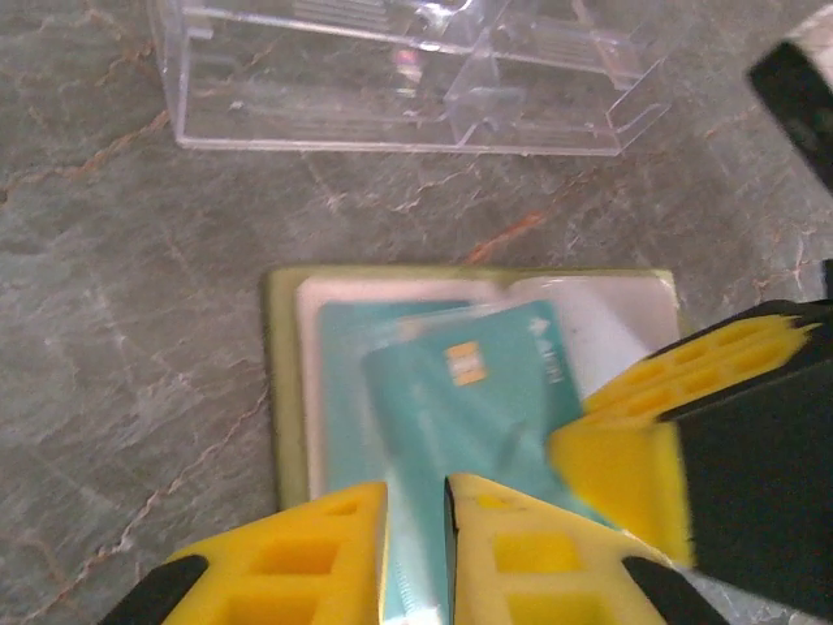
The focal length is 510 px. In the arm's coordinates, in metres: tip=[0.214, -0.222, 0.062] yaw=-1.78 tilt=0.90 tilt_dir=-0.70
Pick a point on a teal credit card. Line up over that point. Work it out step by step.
Teal credit card: at (475, 391)
Where the gripper would land: (317, 496)
Error right in the picture ≈ 0.039 m
Error up in the picture ≈ 0.029 m
Picture right, in the arm's axes = (cos(yaw), sin(yaw)) = (cos(-1.78), sin(-1.78)) = (-0.208, -0.978)
Picture up, in the arm's axes = (-sin(yaw), cos(yaw)) = (0.978, -0.208)
Move = error right · picture right + error up · picture up = 0.039 · (-0.208, -0.978) + 0.029 · (0.978, -0.208) = (0.020, -0.044) m
Target = tip + move = (0.214, -0.222) + (0.020, -0.044) = (0.234, -0.266) m
Length of the move = √(0.020² + (-0.044)²) = 0.048 m
Lined up already (within 0.02 m)? 0.048 ≥ 0.02, so no
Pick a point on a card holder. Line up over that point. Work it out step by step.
Card holder: at (276, 391)
Where the gripper would land: (317, 496)
Error right in the picture ≈ -0.014 m
Error up in the picture ≈ 0.027 m
Picture right, in the arm's axes = (cos(yaw), sin(yaw)) = (cos(-1.78), sin(-1.78)) = (-0.208, -0.978)
Picture up, in the arm's axes = (-sin(yaw), cos(yaw)) = (0.978, -0.208)
Move = error right · picture right + error up · picture up = -0.014 · (-0.208, -0.978) + 0.027 · (0.978, -0.208) = (0.029, 0.008) m
Target = tip + move = (0.214, -0.222) + (0.029, 0.008) = (0.243, -0.214) m
Length of the move = √(0.029² + 0.008²) = 0.030 m
Lined up already (within 0.02 m)? 0.030 ≥ 0.02, so no
